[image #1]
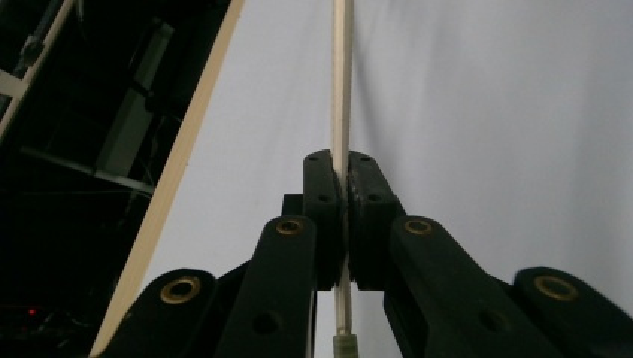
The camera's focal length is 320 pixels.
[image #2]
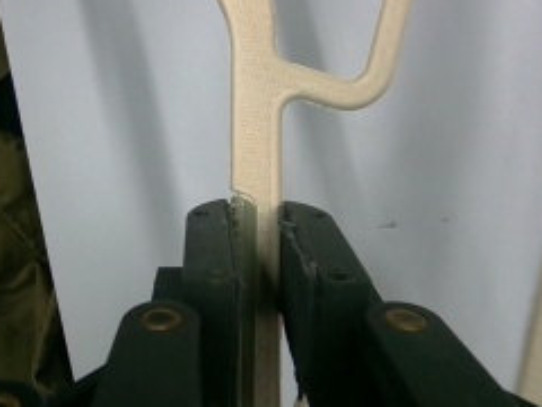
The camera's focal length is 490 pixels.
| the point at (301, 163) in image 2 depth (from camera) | 17.8 cm |
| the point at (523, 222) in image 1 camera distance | 15.2 cm |
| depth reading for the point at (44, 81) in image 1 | 83.6 cm |
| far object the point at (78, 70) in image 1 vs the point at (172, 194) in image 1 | The point at (78, 70) in image 1 |
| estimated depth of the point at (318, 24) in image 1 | 30.6 cm |
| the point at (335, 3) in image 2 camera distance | 18.4 cm |
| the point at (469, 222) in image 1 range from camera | 16.6 cm |
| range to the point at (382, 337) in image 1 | 17.3 cm |
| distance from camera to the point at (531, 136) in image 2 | 17.9 cm |
